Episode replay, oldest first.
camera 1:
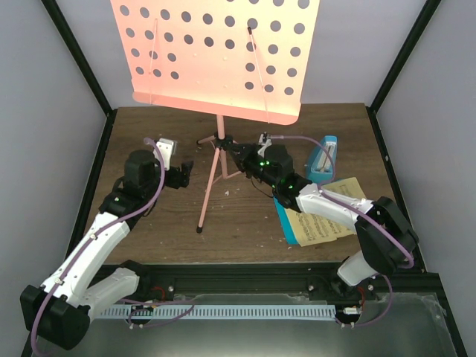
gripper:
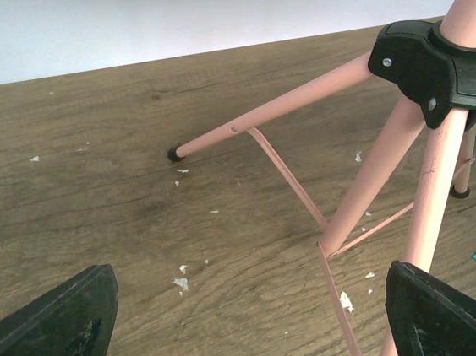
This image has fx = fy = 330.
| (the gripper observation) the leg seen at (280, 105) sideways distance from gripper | Right by 0.9 inches. |
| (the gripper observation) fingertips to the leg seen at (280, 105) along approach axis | 6.8 inches. |
